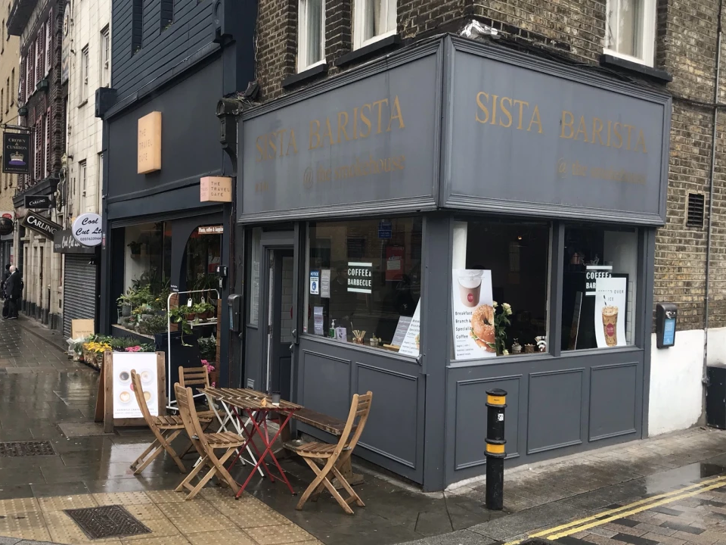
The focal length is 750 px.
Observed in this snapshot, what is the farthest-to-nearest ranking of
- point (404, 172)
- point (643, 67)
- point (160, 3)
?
point (160, 3) > point (643, 67) > point (404, 172)

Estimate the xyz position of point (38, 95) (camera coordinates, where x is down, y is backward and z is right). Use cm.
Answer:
(-584, -2457, -1072)

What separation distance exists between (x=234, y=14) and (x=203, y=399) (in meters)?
5.27

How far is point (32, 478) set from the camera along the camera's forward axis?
6864mm

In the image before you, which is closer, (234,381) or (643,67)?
(643,67)

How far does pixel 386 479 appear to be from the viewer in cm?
724

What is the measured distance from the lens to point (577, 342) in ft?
27.2

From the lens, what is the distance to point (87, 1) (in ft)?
61.6

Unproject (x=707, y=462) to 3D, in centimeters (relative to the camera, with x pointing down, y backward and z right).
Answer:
(203, -821, 368)

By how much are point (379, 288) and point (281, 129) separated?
8.15ft

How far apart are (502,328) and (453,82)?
8.20ft

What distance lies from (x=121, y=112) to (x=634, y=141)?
32.9ft

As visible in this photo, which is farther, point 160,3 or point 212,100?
point 160,3

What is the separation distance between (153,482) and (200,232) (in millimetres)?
5341

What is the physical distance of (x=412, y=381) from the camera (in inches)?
276

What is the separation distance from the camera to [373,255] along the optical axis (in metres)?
7.80

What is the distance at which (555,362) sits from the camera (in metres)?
7.85

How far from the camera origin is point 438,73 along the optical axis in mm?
6584

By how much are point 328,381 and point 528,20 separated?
4.22 meters

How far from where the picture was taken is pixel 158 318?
1153 centimetres

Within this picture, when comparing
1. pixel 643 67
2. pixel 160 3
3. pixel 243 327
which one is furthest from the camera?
pixel 160 3

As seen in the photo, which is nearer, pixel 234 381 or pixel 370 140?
pixel 370 140

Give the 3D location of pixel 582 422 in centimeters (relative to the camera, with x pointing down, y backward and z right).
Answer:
(160, -812, 234)
